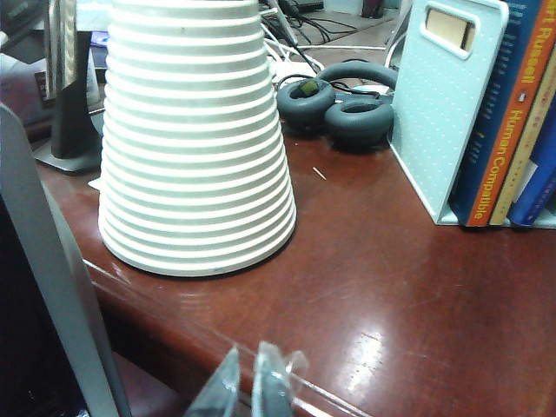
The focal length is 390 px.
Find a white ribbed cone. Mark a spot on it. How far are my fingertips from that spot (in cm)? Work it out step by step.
Where the fingertips would meet: at (246, 367), depth ≈ 9.5 cm
White ribbed cone: at (196, 140), depth ≈ 26.3 cm
Ahead = object depth - fingertip depth = 26.3 - 9.5 = 16.8 cm
Right of the fingertips ≈ -5.0 cm
Down from the fingertips ≈ -8.4 cm
Straight-line distance = sqrt(ahead^2 + right^2 + down^2) = sqrt(16.8^2 + (-5.0)^2 + (-8.4)^2) = 19.4 cm
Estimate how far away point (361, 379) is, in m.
0.236
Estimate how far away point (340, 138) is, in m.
0.492
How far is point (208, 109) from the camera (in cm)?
25.8
